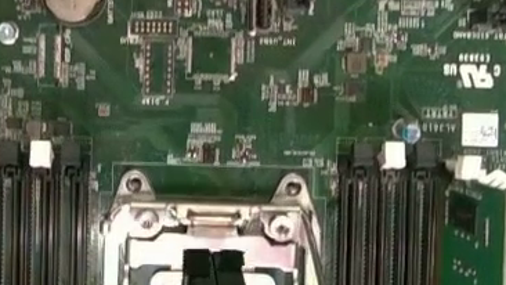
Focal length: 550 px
<question>How far away does the green board sit from the point where this was shot?</question>
<answer>Somewhere near 7.6 in.</answer>
<question>I'm about to grab the white sticker. How wide is it?</question>
<answer>Something like 0.5 in.</answer>
